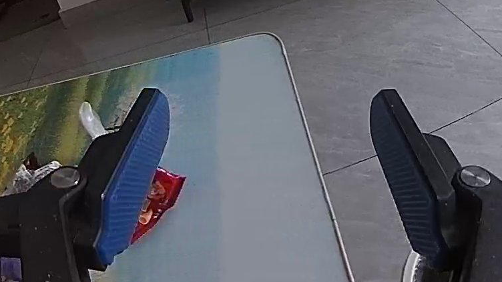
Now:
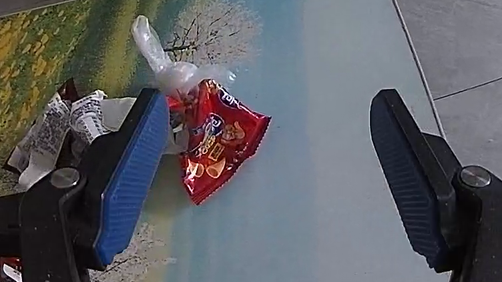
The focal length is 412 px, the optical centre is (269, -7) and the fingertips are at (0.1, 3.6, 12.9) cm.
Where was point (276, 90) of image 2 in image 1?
[196, 156]
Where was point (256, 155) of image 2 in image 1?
[175, 206]
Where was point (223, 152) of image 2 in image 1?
[150, 204]
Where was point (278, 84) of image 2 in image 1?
[197, 151]
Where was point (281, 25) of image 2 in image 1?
[199, 106]
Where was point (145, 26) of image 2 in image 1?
[89, 110]
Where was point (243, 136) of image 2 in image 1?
[164, 192]
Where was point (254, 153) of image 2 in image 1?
[173, 205]
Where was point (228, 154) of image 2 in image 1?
[154, 205]
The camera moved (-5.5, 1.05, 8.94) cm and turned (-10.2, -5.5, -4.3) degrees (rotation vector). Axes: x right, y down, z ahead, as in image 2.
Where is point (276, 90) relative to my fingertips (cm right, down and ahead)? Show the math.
Same point in image 1: (196, 156)
Lens distortion: too large to triangulate
Depth by eye ≈ 33.5 cm
Right of the camera = (x - centre x) · depth / focal length = (276 - 269) · 33.5 / 412 = 0.6 cm
Down from the camera = (y - centre y) · depth / focal length = (90 - (-7)) · 33.5 / 412 = 7.9 cm
Offset = (right, down, depth) - fingertips = (0.6, 7.9, 33.5) - (0.1, 3.6, 12.9) = (0.5, 4.3, 20.6) cm
Between the fingers? no
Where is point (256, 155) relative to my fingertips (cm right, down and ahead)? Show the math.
Same point in image 1: (175, 206)
Lens distortion: too large to triangulate
Depth by eye ≈ 28.8 cm
Right of the camera ≈ -1.0 cm
Down from the camera ≈ 12.0 cm
Offset = (right, down, depth) - fingertips = (-1.0, 12.0, 28.8) - (0.1, 3.6, 12.9) = (-1.1, 8.4, 15.9) cm
Between the fingers? no
